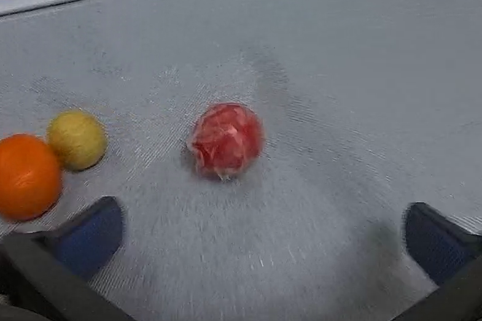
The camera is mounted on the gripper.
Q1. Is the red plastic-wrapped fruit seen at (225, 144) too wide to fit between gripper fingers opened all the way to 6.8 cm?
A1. no

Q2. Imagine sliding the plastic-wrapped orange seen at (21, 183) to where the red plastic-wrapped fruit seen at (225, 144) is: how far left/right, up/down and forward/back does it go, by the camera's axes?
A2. right by 8.1 cm, up by 1.5 cm, forward by 1.9 cm

